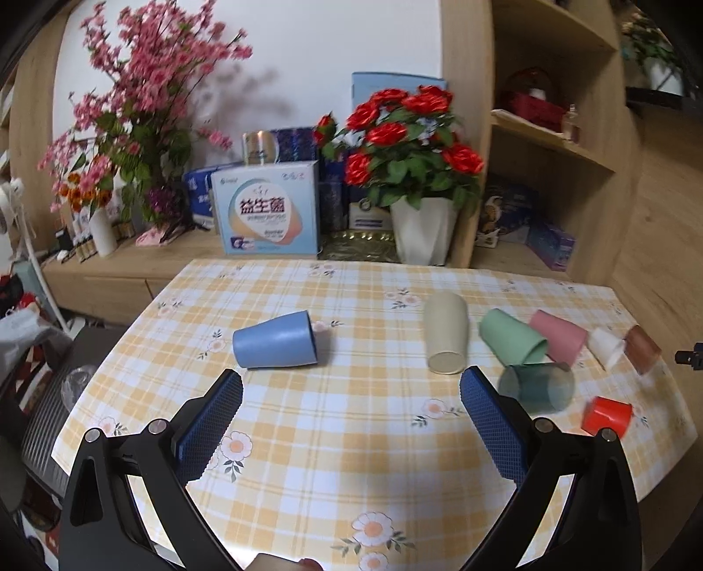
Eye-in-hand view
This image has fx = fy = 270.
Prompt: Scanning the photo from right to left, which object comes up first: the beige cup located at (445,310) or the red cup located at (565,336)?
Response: the red cup

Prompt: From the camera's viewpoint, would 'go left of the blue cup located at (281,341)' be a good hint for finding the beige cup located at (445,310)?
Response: no

